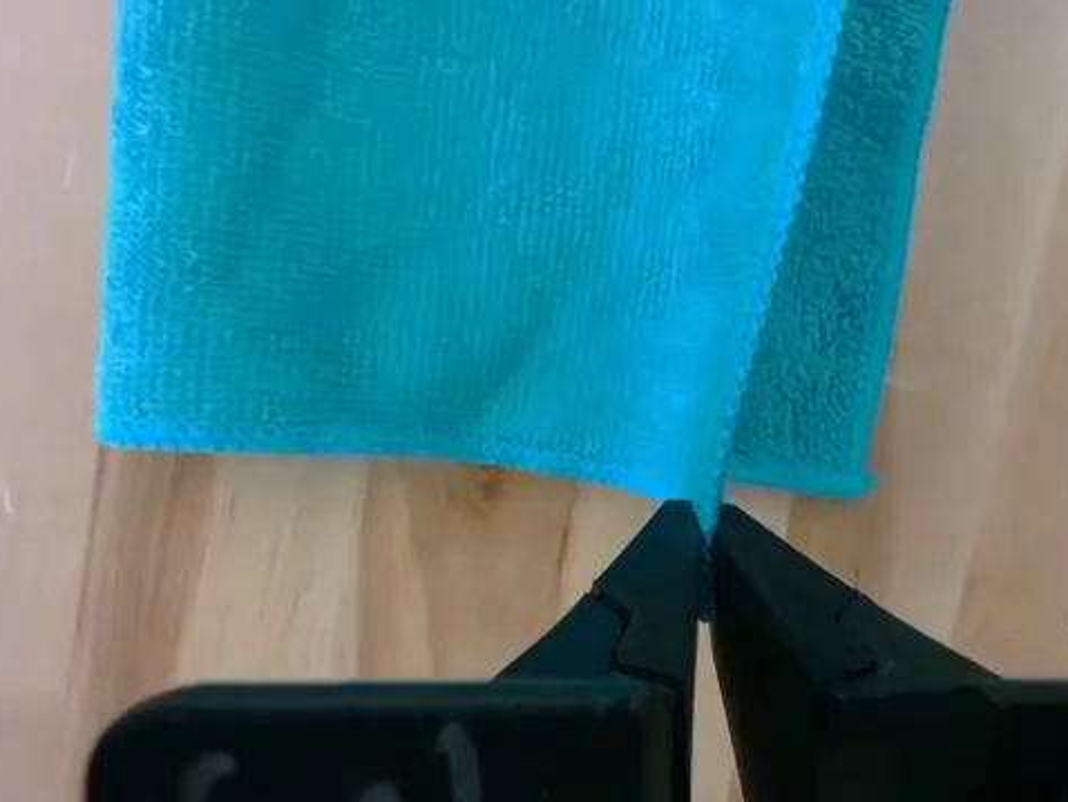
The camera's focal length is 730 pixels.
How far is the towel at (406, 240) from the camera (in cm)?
13.0
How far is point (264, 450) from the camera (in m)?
0.124
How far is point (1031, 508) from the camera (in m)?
0.164
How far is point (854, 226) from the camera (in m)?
0.143
